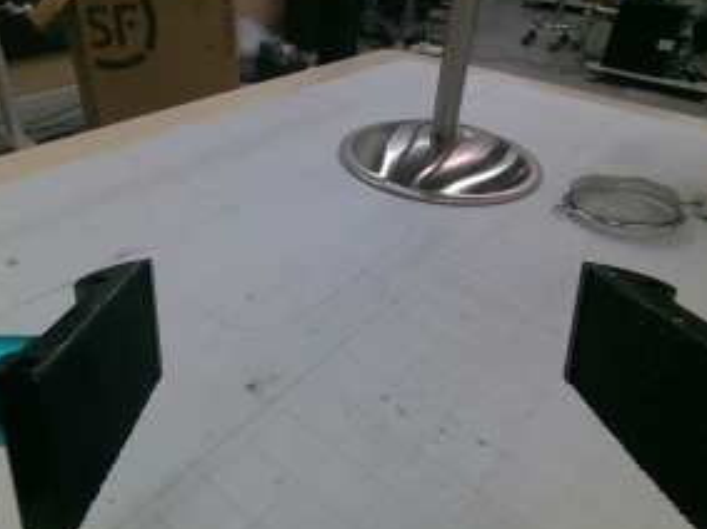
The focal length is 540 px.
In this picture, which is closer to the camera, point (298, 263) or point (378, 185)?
point (298, 263)

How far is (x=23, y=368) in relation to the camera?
0.062 m

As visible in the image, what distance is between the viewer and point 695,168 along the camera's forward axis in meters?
0.438

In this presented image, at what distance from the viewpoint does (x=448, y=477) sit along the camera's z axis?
0.189 meters

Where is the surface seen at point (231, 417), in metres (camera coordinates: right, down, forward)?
(-0.046, 0.058, 0.200)

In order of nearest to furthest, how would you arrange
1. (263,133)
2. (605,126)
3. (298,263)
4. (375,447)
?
(375,447) → (298,263) → (263,133) → (605,126)

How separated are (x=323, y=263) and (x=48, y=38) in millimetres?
2340

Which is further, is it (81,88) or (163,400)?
(81,88)

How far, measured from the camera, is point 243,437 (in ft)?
0.634

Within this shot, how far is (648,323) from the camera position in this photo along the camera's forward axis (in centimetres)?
8.5

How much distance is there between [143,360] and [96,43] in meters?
1.696

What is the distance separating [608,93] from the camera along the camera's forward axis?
9.119ft

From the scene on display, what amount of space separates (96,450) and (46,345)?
0.019 meters

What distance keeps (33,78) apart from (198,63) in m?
0.901

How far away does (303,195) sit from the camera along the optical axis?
1.144 ft

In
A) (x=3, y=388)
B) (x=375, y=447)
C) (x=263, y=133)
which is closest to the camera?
(x=3, y=388)

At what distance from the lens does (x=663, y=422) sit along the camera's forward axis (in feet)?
0.269

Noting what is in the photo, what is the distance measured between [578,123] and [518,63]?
2.815 meters

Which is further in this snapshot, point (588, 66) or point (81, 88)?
point (588, 66)

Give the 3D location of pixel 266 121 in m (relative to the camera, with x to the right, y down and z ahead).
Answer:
(-0.075, -0.122, 0.456)

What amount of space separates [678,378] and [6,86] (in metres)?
1.906

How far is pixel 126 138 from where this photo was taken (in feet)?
1.334

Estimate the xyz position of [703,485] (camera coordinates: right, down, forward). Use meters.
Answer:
(0.046, 0.029, 0.075)
